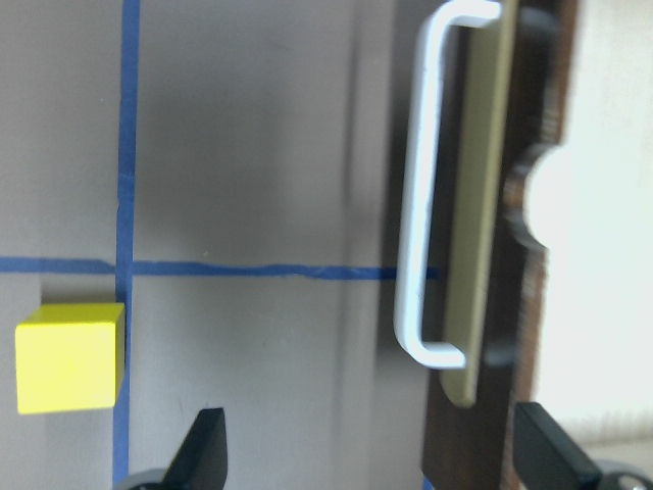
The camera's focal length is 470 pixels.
Query: how far in front of the tool tip is the block at x=68, y=344, along the approach
I need it in mm.
Result: 117 millimeters
Query: whats the distance to the white handle at x=445, y=359 from the gripper fingers
I need it in mm.
Result: 156 millimeters
Query: Is the block at x=68, y=344 to your left, gripper-wise?
Result: Yes
